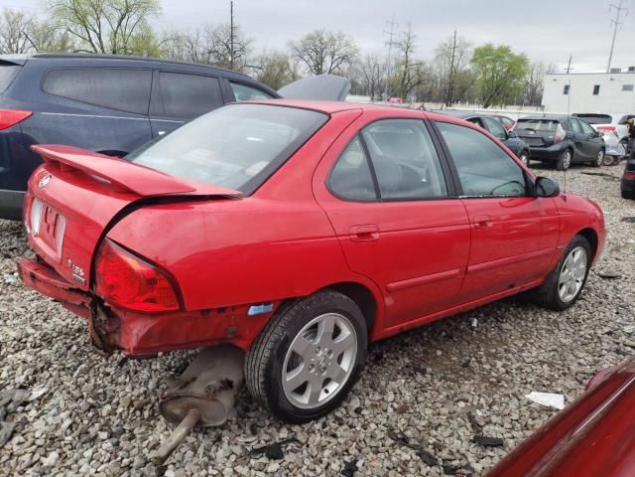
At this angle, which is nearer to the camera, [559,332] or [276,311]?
[276,311]

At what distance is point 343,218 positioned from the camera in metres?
2.42

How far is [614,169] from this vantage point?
52.7 feet

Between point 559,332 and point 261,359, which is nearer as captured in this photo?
point 261,359

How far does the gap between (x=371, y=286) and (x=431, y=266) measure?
0.47 m

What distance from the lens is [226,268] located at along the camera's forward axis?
2.03 meters

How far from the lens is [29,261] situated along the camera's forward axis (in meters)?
2.56

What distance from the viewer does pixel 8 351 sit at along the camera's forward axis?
3074mm

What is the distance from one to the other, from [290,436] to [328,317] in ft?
2.02

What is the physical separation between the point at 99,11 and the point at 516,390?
50.0 metres

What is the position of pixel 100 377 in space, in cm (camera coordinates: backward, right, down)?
(-285, -123, 79)

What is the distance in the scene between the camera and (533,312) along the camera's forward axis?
4.21 meters

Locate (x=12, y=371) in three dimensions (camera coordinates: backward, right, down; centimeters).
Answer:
(-287, -175, 76)

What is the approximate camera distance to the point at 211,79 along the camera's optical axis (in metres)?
5.69

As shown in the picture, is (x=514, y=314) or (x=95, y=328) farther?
(x=514, y=314)

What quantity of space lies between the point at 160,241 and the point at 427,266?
154 centimetres

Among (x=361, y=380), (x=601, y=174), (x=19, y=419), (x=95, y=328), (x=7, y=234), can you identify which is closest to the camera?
(x=95, y=328)

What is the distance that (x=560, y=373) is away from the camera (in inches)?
129

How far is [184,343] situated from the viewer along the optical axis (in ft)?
6.83

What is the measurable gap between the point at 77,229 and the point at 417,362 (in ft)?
7.14

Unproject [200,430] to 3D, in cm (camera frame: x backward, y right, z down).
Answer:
(-244, -57, 93)

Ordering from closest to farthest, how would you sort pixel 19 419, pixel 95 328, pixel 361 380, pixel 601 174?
pixel 95 328 < pixel 19 419 < pixel 361 380 < pixel 601 174

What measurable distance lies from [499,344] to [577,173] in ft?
41.7
